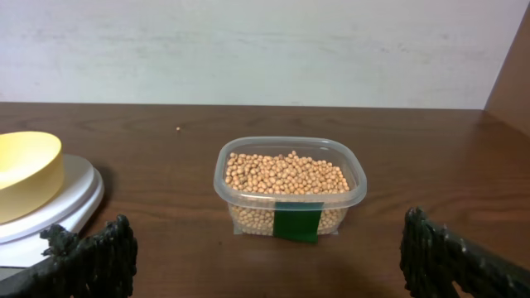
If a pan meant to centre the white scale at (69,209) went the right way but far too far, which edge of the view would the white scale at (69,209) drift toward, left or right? right
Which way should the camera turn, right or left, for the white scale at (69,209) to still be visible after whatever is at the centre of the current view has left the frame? left
